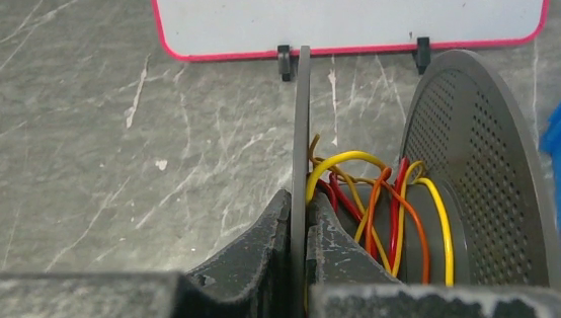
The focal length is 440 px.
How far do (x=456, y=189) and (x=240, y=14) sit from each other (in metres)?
0.364

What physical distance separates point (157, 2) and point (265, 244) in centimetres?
44.5

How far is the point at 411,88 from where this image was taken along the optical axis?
1.558ft

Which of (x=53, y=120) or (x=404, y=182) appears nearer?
(x=404, y=182)

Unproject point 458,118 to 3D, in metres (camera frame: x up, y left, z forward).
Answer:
(0.016, -0.073, 0.172)

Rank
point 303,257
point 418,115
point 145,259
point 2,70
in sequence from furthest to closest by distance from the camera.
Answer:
point 2,70
point 145,259
point 418,115
point 303,257

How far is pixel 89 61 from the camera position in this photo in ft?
1.801

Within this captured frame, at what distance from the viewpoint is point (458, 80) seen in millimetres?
172

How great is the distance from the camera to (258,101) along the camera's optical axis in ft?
1.610

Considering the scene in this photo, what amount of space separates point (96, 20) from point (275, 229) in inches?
22.24

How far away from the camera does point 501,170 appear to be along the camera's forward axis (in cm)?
13.7

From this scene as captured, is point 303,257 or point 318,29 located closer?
point 303,257

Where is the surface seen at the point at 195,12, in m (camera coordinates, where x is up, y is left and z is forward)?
(0.158, 0.090, 0.480)

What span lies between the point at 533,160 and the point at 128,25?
0.550 m

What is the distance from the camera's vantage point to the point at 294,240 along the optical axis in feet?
0.371

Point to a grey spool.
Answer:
(301, 122)

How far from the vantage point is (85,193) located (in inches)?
18.10

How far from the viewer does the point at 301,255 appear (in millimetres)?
112
